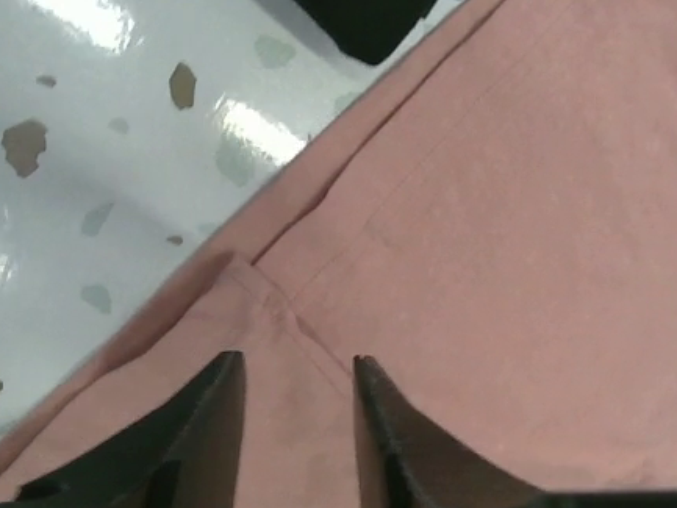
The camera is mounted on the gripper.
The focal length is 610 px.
Between the spot at (376, 246) and the spot at (573, 363), the one that comes first in depth is the spot at (376, 246).
The range from the camera to the spot at (562, 249) is 250 mm.
Going straight from the spot at (573, 363) to the spot at (149, 274) covers 183 mm.
